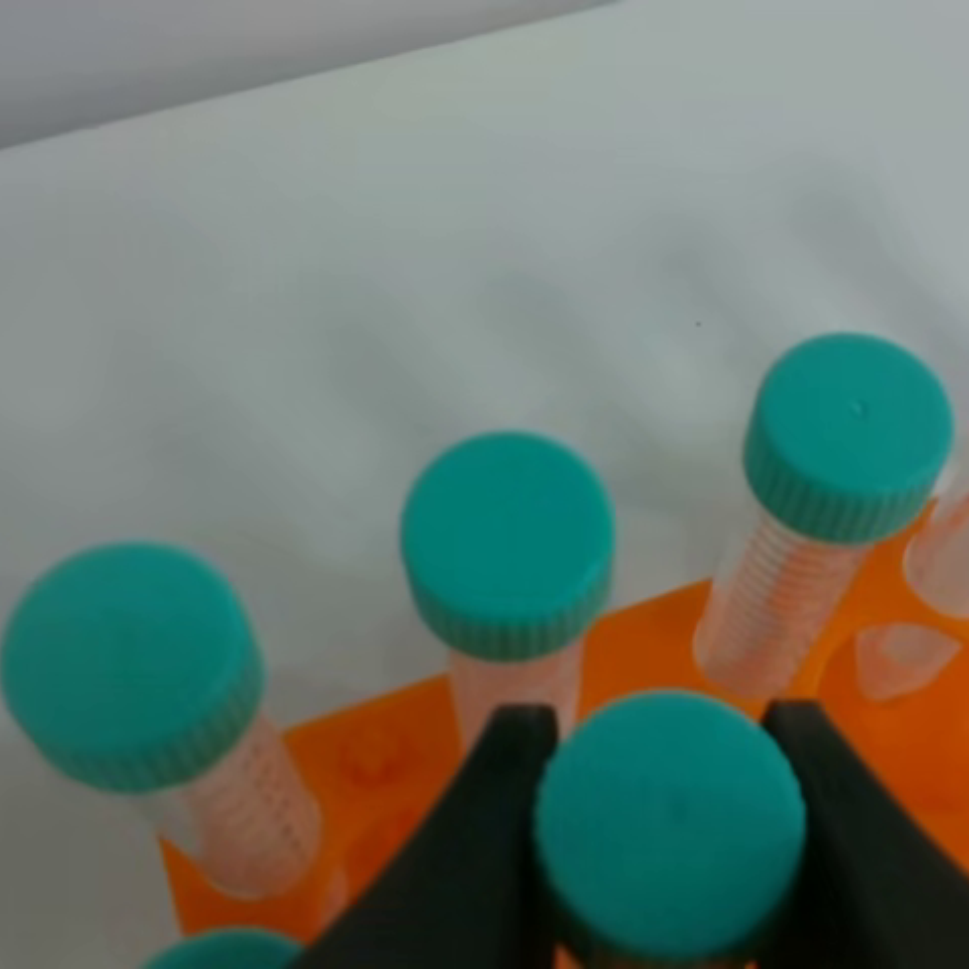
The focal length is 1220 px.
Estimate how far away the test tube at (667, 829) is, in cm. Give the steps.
Actual size ≈ 2.1 cm
Endpoints: (531, 829), (806, 829)
Size in pixels = 806 − 531 = 275 px
Distance from the camera = focal length × actual size ÷ size in pixels = 1220 × 2.1 ÷ 275 = 9.3 cm
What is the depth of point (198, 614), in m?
0.112
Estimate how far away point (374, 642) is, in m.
0.234
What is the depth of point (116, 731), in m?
0.107
